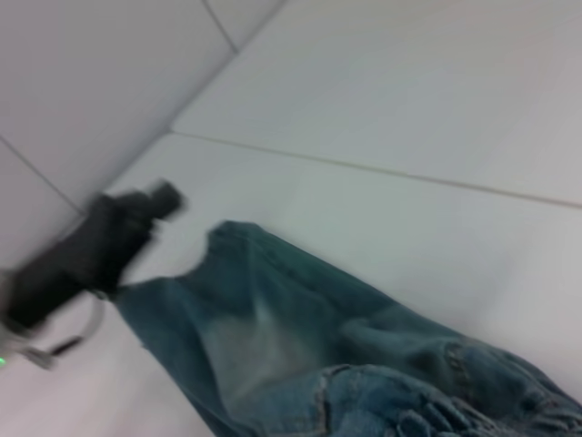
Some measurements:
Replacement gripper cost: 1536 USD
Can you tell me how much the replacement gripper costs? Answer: The replacement gripper costs 1536 USD.
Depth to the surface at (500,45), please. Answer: 615 mm
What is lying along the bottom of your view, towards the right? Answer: A blue denim garment
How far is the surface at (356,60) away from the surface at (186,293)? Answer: 398 mm
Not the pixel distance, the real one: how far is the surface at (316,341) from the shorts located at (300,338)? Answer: 17 mm
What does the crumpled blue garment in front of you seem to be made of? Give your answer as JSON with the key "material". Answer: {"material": "denim"}
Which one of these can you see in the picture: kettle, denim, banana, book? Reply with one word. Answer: Denim
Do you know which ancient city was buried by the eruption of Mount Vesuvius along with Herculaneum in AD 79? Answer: Pompeii
